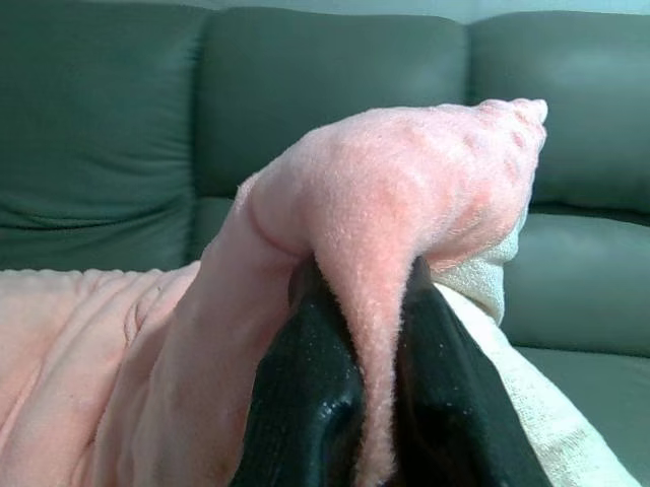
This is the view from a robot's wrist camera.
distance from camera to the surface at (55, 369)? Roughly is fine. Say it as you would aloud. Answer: Eighteen centimetres.
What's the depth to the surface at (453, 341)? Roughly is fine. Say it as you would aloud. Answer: Six centimetres.
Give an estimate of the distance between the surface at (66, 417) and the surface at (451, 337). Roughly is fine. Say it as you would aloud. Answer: Seventeen centimetres.
